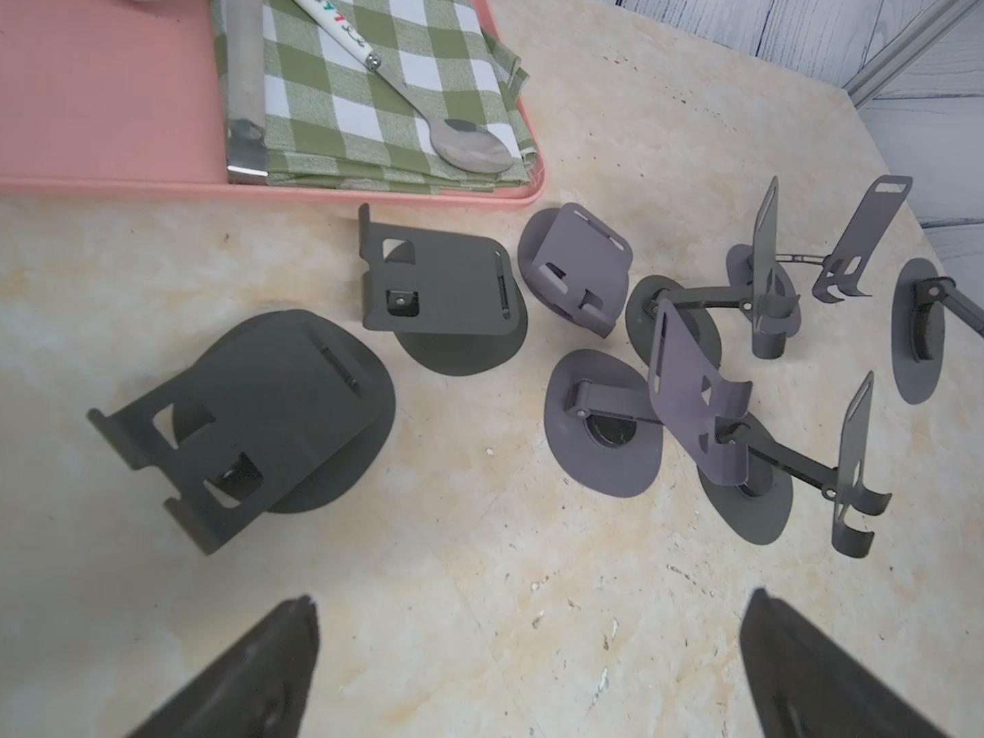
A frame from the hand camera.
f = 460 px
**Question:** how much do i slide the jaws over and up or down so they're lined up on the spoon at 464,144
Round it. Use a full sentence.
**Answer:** To aim the arm at the spoon at 464,144, jog it 3 centimetres left and 7 centimetres up.

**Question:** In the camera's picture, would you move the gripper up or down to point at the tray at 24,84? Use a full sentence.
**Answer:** For pointing at the tray, the required shift in the wrist image is up.

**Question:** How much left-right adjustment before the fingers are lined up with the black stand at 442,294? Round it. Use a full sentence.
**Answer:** The horizontal offset in the image from the tool tip to the black stand at 442,294 is 4 centimetres left.

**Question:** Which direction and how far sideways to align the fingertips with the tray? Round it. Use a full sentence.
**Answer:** Laterally, the tray lies away from the gripper tips by 21 centimetres left.

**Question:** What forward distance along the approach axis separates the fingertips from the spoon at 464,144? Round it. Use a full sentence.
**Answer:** Only counting the approach direction, the spoon at 464,144 is forward of the fingertip plane by 24 centimetres.

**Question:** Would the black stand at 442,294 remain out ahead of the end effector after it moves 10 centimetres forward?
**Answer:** Yes.

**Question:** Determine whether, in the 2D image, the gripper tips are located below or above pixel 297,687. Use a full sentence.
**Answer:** The gripper tips appear above pixel 297,687 in the 2D image.

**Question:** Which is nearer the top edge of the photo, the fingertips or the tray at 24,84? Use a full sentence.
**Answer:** The tray at 24,84 is closer to the top edge than the fingertips.

